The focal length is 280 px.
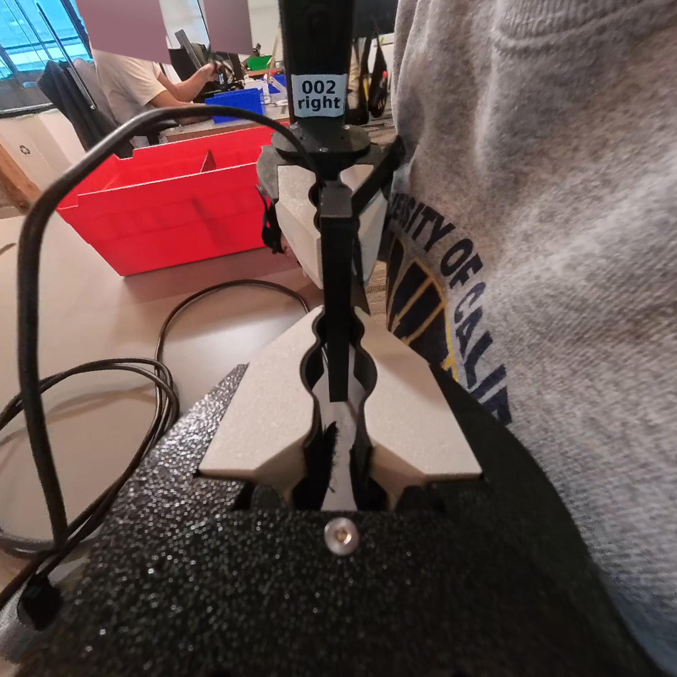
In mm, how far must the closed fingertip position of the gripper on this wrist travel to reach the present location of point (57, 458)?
231

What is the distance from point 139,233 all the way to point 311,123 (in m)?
0.247

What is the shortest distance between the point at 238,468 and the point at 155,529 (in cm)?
1.7

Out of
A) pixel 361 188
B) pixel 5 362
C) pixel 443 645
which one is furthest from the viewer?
pixel 5 362

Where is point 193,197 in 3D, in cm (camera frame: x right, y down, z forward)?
(-16.2, -15.7, 31.7)

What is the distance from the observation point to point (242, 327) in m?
0.282

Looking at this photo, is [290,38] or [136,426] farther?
[136,426]

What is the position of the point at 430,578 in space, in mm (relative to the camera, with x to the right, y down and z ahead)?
(15, 38, 45)

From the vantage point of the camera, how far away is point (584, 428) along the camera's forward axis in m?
0.066

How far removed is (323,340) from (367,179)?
11.1cm

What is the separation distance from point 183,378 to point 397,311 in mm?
187

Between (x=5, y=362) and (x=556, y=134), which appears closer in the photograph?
(x=556, y=134)

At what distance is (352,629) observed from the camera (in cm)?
4.0

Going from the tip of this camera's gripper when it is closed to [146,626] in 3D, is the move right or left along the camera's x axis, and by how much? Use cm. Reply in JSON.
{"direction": "left", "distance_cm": 2.7}

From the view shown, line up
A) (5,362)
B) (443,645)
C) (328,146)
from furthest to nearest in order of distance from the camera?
(5,362) → (328,146) → (443,645)

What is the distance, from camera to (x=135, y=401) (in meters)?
0.232

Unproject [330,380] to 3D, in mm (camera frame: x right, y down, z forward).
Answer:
(-4, 22, 147)

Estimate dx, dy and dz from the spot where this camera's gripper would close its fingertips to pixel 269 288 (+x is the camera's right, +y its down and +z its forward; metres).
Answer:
(-0.078, -0.041, 0.170)

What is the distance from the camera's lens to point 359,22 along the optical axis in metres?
2.585

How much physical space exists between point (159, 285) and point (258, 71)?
3.909m

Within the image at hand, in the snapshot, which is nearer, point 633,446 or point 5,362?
point 633,446

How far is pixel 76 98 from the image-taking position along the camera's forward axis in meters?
1.383

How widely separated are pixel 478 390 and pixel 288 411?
0.068m

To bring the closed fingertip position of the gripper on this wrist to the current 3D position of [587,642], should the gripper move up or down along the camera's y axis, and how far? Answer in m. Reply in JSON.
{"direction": "down", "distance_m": 0.057}

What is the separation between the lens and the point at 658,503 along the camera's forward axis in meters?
0.053

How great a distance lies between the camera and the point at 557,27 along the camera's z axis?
0.068m

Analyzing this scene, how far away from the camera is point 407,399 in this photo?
3.23 inches
